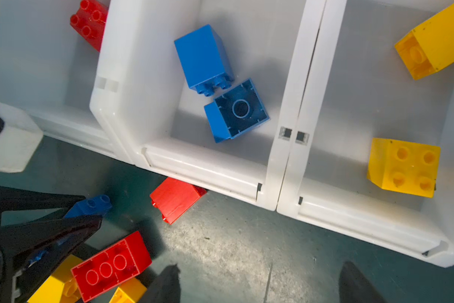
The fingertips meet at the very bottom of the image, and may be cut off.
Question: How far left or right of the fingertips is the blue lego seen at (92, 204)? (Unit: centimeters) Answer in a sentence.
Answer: To line the gripper up with the blue lego seen at (92, 204), it needs to move 14.2 cm left.

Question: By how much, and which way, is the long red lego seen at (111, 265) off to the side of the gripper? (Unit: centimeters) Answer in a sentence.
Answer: Relative to the jaws, the side-to-side position of the long red lego seen at (111, 265) is 12.7 cm left.

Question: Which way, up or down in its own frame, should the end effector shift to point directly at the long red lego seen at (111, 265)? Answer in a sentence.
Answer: In gripper coordinates, the vertical direction toward the long red lego seen at (111, 265) is down.

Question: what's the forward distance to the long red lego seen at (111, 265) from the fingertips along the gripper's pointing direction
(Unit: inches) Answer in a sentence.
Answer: The approach depth from the fingertips to the long red lego seen at (111, 265) is about 3.7 in.

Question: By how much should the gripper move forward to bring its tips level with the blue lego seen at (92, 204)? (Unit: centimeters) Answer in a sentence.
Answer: In the pointing direction, the distance still to close between the jaws and the blue lego seen at (92, 204) is 11.5 cm.

